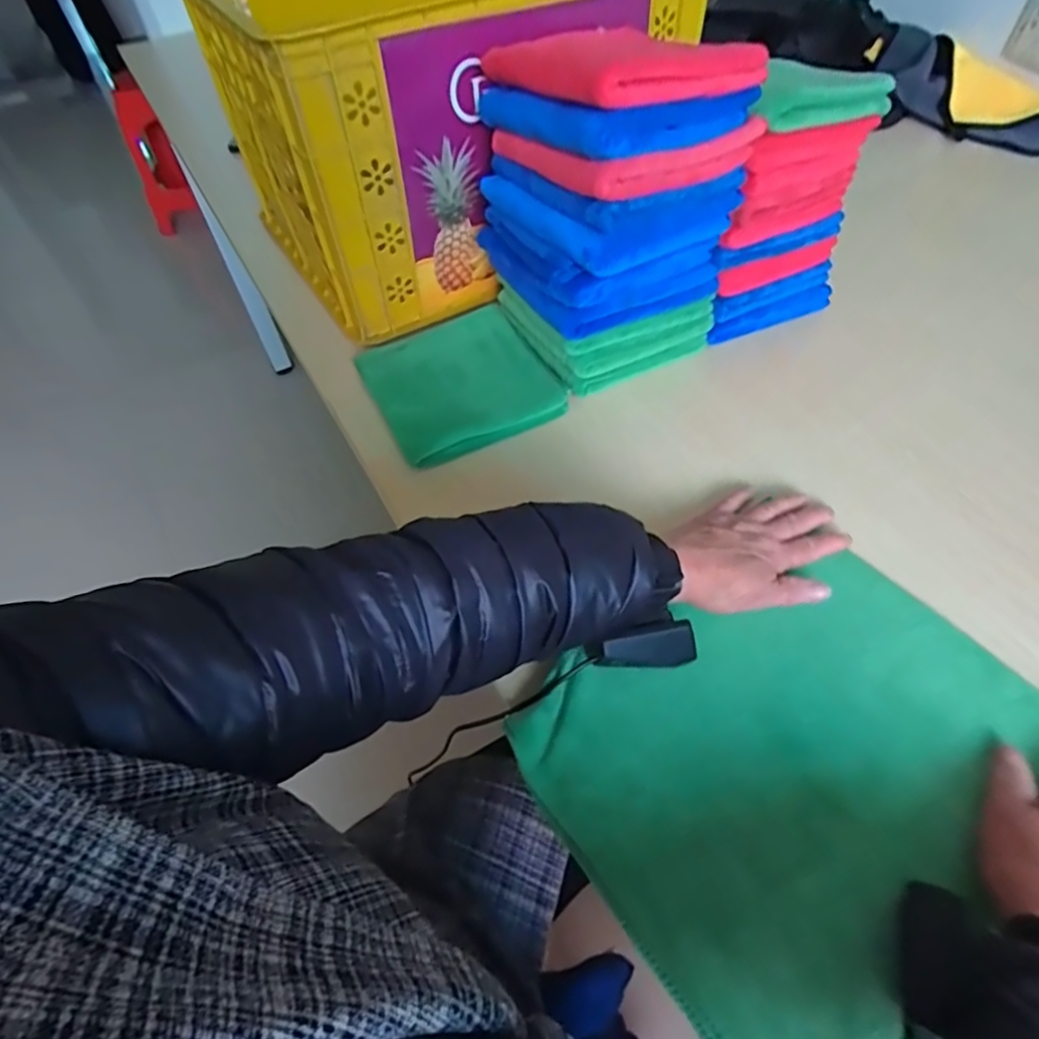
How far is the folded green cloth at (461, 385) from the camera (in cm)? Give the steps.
Endpoints: (380, 415), (537, 356)
Real span ≈ 16.9 cm
Apparent span = √((537 − 380)² + (415 − 356)²) = 168 px
Focal length ≈ 610 px
Distance = focal length × real span / apparent span = 610 × 16.9 / 168 = 61.4 cm
